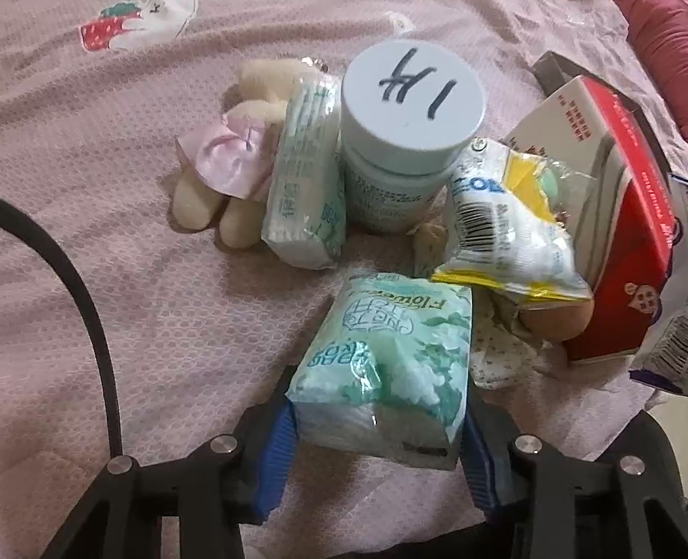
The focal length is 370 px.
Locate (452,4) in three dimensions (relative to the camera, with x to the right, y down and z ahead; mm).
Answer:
(110, -301, 301)

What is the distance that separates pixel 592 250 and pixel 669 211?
73 millimetres

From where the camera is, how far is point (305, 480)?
146 millimetres

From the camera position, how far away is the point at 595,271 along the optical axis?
185mm

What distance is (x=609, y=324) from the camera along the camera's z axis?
177 millimetres

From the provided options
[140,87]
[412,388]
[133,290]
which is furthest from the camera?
[140,87]

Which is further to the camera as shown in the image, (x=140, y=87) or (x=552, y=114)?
(x=552, y=114)

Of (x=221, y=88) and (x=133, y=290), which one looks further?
(x=221, y=88)

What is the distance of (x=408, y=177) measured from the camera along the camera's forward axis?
0.124 metres

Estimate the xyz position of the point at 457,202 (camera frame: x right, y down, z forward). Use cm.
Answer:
(4.9, -3.3, 14.9)

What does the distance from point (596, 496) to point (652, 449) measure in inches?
11.03

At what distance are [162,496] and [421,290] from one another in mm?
102

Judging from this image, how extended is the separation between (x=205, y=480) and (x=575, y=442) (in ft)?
0.814

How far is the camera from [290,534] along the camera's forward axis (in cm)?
13.9

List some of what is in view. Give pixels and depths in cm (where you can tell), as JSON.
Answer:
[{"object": "cream plush toy", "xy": [225, 189], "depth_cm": 15.3}, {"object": "red box", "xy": [626, 242], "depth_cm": 16.3}, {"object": "pale blue jar", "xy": [409, 136], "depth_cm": 10.4}, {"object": "pink patterned bedsheet", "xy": [56, 231]}, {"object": "mint-green tissue pack", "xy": [388, 368], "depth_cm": 9.6}]

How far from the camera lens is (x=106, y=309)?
0.140 metres

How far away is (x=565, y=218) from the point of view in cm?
20.2

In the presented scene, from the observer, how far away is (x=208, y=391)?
0.145m
